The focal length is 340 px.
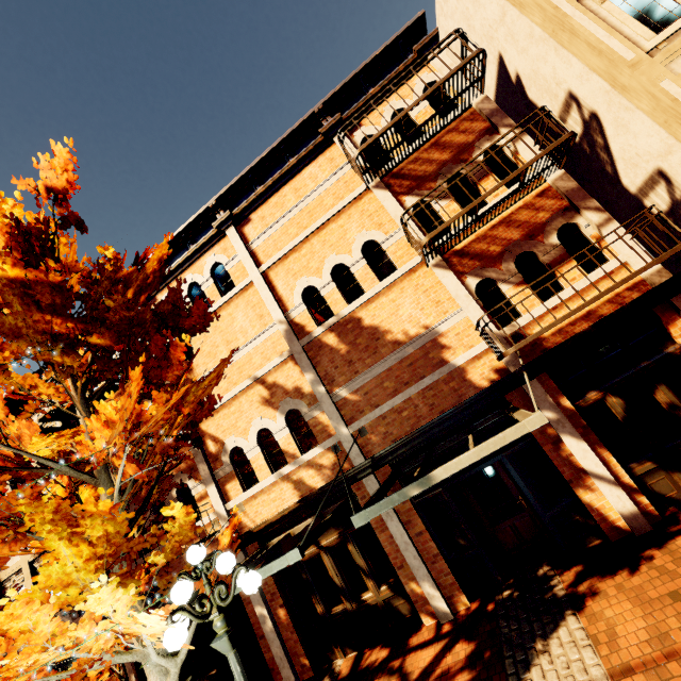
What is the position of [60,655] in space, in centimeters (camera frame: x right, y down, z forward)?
(-290, 326, 352)

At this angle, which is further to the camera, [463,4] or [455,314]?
[463,4]

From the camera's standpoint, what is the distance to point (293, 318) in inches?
358

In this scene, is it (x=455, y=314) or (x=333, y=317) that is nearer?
(x=455, y=314)

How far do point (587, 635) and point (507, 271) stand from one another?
6.21 meters

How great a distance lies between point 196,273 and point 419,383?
7.40m

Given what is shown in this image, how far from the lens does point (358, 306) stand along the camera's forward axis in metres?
8.48

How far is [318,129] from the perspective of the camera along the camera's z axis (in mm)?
9578

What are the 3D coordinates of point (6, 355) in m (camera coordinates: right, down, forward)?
(-5.00, 0.23, 5.11)

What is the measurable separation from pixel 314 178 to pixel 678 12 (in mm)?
7749

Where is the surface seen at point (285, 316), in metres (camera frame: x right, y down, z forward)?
(-1.47, -0.64, 9.13)

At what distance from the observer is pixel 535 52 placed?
7945 mm

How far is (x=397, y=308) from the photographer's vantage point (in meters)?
8.17

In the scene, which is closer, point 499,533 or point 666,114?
point 666,114

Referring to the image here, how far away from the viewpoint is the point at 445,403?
7.52 meters

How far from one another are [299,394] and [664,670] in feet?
23.5

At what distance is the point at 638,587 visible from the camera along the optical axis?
16.3 feet

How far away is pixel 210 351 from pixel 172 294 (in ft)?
10.5

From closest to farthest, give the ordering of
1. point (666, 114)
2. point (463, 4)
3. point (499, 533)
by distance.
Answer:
point (666, 114), point (499, 533), point (463, 4)

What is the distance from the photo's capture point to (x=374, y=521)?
770 cm

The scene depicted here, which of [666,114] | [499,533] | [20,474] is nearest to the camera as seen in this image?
[20,474]

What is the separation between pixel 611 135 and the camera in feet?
24.7

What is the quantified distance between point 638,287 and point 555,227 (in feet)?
6.38
